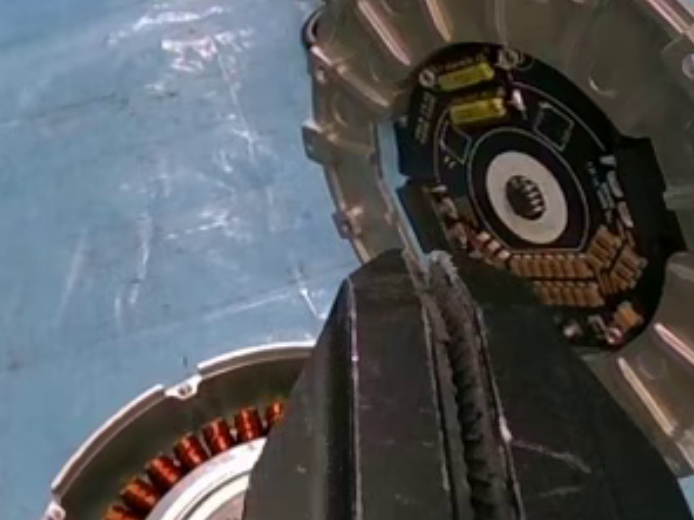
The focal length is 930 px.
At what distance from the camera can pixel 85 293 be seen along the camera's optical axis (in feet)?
0.838

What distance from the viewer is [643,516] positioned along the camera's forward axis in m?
0.066

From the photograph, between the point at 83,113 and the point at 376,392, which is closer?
the point at 376,392

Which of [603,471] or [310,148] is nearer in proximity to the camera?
[603,471]

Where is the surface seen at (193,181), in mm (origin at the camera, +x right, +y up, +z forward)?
(-47, 24, 285)

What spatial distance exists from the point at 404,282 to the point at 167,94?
9.87 inches

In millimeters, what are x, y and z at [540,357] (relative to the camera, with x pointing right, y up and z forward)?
(16, -8, 78)

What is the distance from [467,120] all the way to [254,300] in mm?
115

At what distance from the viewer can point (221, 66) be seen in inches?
12.95

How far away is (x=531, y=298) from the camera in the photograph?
0.283 feet

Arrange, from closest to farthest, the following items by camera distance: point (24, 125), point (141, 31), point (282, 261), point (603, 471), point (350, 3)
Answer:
point (603, 471) < point (350, 3) < point (282, 261) < point (24, 125) < point (141, 31)

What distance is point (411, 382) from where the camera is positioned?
0.244ft

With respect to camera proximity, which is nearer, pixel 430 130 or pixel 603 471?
pixel 603 471

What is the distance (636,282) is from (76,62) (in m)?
0.263

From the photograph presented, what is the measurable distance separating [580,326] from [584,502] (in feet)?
0.287

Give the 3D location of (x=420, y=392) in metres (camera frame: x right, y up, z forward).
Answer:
(0.006, -0.010, 0.074)

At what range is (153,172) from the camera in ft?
0.952

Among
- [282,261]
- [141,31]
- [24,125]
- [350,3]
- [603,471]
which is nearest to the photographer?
[603,471]

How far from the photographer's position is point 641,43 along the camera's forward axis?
0.366 ft

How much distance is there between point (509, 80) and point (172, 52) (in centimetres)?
22.6

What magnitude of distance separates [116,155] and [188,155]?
25 mm

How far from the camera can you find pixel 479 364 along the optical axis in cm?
7.8

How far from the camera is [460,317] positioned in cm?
8.4
